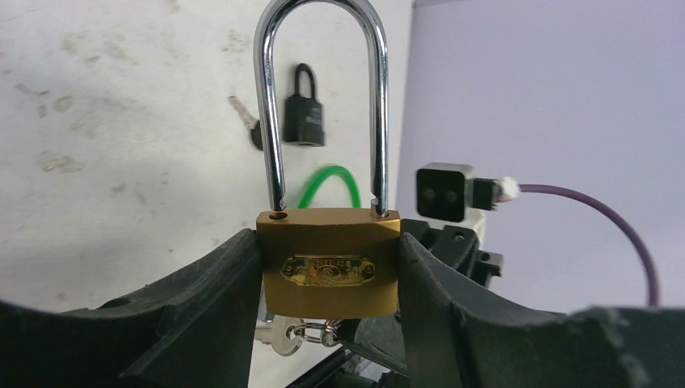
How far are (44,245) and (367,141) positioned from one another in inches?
18.57

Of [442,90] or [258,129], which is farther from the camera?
[442,90]

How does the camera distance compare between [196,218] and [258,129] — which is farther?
[258,129]

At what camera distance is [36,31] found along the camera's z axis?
175 mm

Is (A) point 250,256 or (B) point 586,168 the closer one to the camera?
(A) point 250,256

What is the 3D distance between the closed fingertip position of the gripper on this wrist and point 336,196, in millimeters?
350

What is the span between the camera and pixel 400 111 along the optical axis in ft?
2.437

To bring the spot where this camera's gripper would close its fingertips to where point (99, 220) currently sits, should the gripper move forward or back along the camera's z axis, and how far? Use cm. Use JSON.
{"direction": "forward", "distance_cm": 6.0}

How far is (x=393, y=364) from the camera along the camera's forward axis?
0.173 m

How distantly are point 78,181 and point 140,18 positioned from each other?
0.111 m

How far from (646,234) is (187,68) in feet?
2.574

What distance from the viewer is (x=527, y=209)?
2.320 feet

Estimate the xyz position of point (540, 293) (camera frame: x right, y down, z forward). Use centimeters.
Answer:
(39.4, 18.7, 68.5)

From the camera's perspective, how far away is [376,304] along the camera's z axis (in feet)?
0.464

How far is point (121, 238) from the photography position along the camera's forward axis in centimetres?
22.2

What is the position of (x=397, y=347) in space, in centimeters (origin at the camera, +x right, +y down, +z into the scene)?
(2.8, 7.3, 17.1)

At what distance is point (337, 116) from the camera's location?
0.484 m

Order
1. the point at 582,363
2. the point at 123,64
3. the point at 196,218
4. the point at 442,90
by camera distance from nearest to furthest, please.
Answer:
the point at 582,363 < the point at 123,64 < the point at 196,218 < the point at 442,90

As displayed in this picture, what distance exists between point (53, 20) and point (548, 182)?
0.769 m

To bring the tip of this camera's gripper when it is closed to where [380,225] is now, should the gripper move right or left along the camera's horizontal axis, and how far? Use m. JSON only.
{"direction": "right", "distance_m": 0.020}

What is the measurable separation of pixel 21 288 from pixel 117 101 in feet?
0.377

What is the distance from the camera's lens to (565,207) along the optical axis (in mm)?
681

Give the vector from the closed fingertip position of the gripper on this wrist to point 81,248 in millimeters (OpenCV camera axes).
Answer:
(-145, 12, 51)

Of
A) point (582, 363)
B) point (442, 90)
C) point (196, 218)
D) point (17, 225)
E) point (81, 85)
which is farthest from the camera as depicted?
point (442, 90)

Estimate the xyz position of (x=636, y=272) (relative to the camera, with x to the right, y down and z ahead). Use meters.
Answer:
(0.539, 0.136, 0.630)

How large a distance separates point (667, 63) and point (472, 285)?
833 millimetres

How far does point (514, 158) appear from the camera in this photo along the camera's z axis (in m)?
0.726
